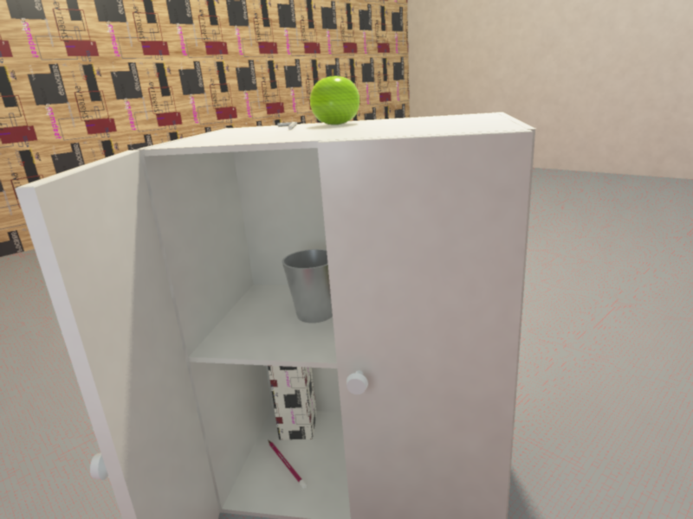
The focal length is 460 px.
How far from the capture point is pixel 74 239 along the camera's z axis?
0.400m

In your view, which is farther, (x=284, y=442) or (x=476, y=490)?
(x=284, y=442)

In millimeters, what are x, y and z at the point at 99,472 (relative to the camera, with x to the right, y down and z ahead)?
(-250, 216, 468)

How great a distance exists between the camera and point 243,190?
0.832 metres

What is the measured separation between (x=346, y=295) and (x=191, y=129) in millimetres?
2471

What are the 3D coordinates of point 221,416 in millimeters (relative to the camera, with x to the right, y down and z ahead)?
(-207, 260, 764)

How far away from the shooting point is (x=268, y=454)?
87.3 cm

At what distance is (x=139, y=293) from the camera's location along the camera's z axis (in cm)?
52.6

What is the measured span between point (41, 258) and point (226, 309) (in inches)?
16.68

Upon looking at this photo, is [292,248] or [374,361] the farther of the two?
[292,248]

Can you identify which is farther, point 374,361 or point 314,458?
point 314,458

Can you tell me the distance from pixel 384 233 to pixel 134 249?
0.283 metres

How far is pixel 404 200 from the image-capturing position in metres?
0.510

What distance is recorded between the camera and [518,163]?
47.5cm

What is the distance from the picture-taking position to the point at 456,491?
645mm

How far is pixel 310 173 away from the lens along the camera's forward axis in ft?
2.620

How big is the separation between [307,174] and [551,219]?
1.707 metres
